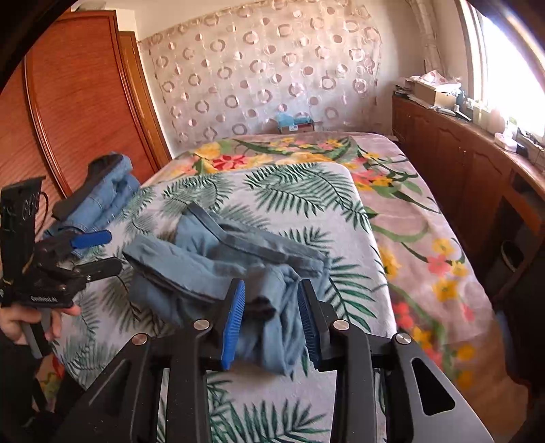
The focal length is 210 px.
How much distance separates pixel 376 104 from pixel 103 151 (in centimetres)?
217.3

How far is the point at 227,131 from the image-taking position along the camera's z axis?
77.01 inches

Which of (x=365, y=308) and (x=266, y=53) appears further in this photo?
(x=266, y=53)

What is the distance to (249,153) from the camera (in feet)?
3.96

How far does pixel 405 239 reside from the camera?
21.58 inches

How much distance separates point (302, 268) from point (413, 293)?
1.311ft

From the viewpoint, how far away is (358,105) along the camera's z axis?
156.7 centimetres

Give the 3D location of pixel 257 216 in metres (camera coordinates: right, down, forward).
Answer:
(-0.020, -0.025, 0.307)

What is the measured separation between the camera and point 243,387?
0.14 metres

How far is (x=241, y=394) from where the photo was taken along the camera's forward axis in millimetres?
136

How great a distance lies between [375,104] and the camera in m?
1.52

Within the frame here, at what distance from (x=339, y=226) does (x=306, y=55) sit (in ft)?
6.30

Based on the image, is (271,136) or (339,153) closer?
(339,153)

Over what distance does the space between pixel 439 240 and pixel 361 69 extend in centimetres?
172.0

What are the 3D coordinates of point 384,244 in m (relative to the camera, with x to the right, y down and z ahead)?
(0.330, 0.034, 0.552)

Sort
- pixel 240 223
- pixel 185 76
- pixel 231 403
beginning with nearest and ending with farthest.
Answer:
pixel 231 403 < pixel 240 223 < pixel 185 76

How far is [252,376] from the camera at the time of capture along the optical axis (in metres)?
0.15
